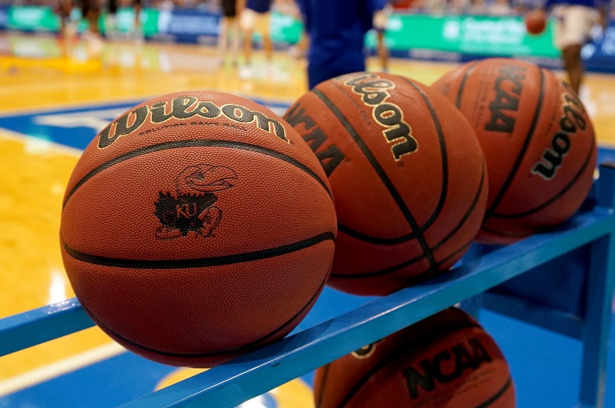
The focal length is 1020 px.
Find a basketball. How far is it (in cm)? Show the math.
Location: (197, 228)
Edges: (89, 314), (306, 145)
Apparent span = sqrt((306 - 89)^2 + (314 - 145)^2) = 275 px
Real span: about 23.5 cm
Distance = focal length * real span / apparent span = 1020 * 23.5 / 275 = 87.2 cm
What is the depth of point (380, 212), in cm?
96.7
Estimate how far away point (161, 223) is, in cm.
85.8
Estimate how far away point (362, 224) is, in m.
0.968
